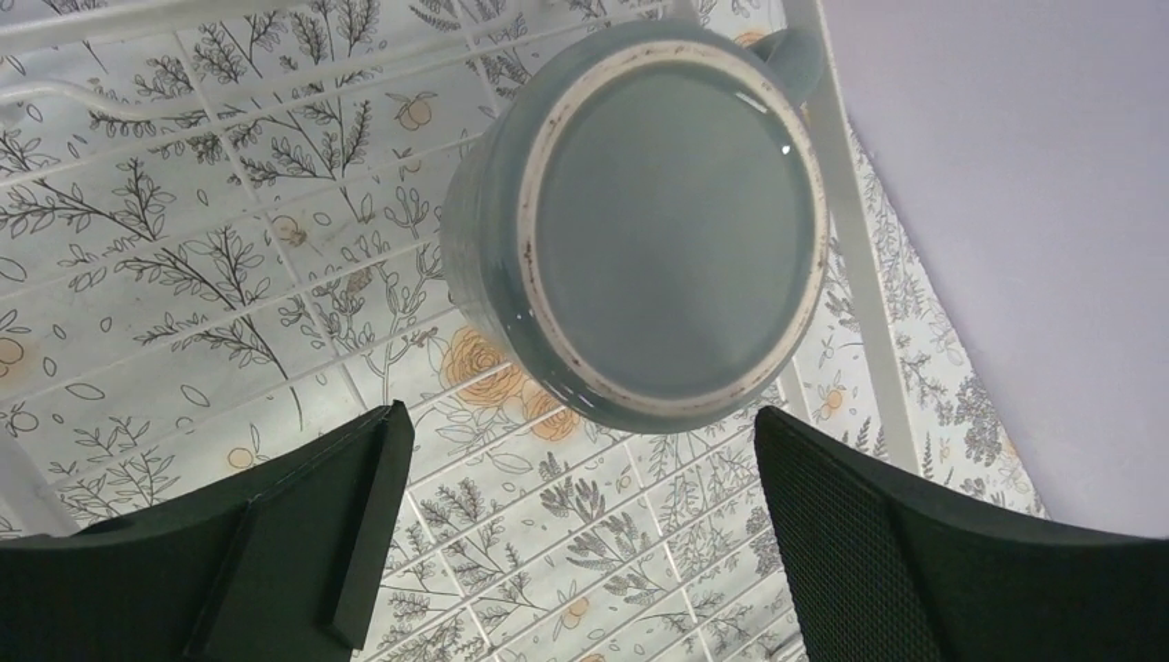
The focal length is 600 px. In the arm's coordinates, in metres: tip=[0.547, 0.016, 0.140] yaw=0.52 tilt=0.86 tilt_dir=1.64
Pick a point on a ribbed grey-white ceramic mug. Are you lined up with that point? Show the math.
Ribbed grey-white ceramic mug: pixel (634, 231)
Where the gripper would land if it went straight down: (578, 411)
Error right in the image ≈ 0.010 m
Error up in the image ≈ 0.045 m
Image right, in the arm's axes = (cos(yaw), sin(yaw)) = (cos(0.52), sin(0.52)) = (0.868, 0.497)
Image up, in the arm's axes = (-sin(yaw), cos(yaw)) = (-0.497, 0.868)
Move = error right × image right + error up × image up = 0.010 × (0.868, 0.497) + 0.045 × (-0.497, 0.868) = (-0.014, 0.044) m
Goal = tip + move = (0.547, 0.016) + (-0.014, 0.044) = (0.533, 0.060) m
Length of the move = √((-0.014)² + 0.044²) = 0.046 m
Lined up (within 0.02 m)? 0.046 ≥ 0.02, so no
